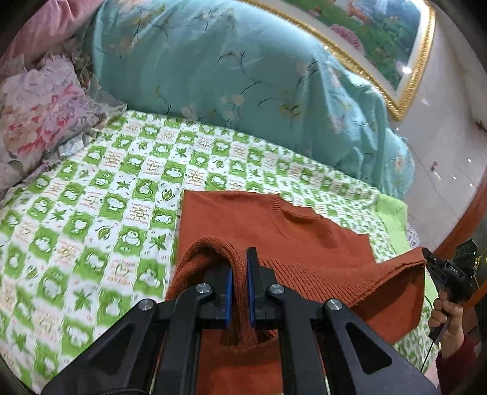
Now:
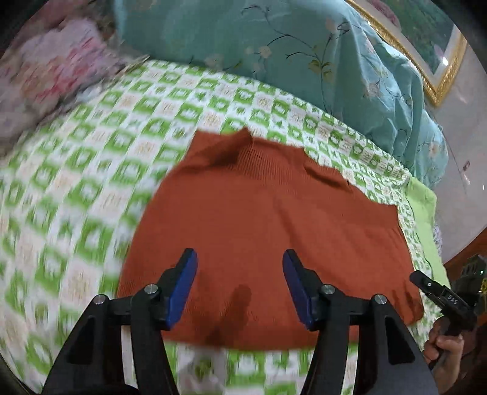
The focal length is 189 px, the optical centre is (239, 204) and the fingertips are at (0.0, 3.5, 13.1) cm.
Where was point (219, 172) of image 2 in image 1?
[213, 230]
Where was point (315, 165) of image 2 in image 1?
[290, 208]
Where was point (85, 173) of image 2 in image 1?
[87, 240]
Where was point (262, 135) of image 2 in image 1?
[242, 187]
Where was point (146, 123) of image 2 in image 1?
[135, 184]
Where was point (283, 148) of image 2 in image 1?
[262, 197]
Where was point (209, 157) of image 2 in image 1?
[201, 217]
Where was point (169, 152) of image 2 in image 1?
[162, 215]
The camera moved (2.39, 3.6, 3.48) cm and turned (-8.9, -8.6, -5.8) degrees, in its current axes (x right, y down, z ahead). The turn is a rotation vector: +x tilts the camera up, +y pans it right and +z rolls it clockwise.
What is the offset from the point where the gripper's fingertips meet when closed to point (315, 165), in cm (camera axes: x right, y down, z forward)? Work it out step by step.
Match in image 1: (290, 208)
Lens distortion: too large to triangulate
Depth by eye: about 33.1 cm
Right of the camera: about 14.2 cm
Down from the camera: about -7.4 cm
From the fingertips = (right, down, depth) - fingertips = (14.2, -7.4, 33.1) - (0.0, 3.5, 13.1) = (14.2, -10.9, 20.0) cm
Between the fingers? no
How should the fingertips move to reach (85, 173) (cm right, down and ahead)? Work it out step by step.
Match in image 1: (87, 240)
Lens distortion: too large to triangulate
Depth by eye: about 16.9 cm
Right of the camera: about -18.8 cm
Down from the camera: about -3.9 cm
From the fingertips = (right, down, depth) - fingertips = (-18.8, -3.9, 16.9) - (0.0, 3.5, 13.1) = (-18.8, -7.4, 3.8) cm
Between the fingers? no
